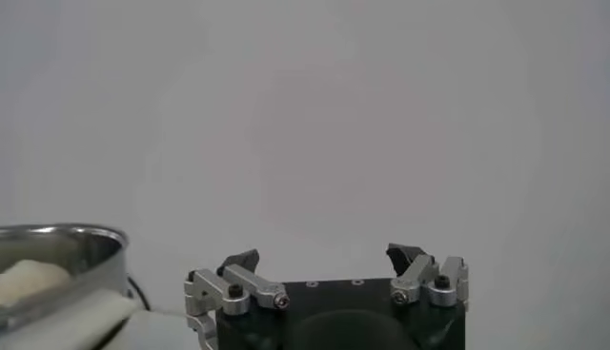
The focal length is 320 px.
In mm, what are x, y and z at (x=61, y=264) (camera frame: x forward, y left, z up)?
(410, 325, -111)

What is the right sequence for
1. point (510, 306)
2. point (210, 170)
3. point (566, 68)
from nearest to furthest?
point (566, 68) < point (510, 306) < point (210, 170)

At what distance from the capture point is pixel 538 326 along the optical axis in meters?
0.446

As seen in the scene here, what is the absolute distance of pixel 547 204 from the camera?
0.418 m

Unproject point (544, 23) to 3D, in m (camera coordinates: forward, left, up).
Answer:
(0.386, -0.294, 0.196)

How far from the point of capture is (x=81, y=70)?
23.60 inches

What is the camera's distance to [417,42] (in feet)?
1.400

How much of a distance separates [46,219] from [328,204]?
2.004 ft

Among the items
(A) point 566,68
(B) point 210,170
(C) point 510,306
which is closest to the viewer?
(A) point 566,68

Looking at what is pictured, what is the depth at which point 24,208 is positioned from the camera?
672 mm

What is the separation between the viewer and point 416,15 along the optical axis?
0.423m

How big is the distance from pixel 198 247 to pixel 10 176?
475 millimetres

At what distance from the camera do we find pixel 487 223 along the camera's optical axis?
44.2cm

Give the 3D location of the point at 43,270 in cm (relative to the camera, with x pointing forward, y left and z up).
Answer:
(36.4, 31.0, -10.5)

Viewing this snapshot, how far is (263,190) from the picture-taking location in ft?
1.736

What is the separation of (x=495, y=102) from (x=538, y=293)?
0.276 meters

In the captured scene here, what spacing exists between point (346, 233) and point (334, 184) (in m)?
0.080

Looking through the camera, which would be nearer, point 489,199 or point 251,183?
point 489,199

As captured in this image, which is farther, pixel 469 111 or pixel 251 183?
pixel 251 183

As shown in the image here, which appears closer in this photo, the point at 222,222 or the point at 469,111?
the point at 469,111

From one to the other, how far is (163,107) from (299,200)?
296mm

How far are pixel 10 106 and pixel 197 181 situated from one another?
467 millimetres

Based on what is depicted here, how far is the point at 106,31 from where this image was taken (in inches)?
22.62
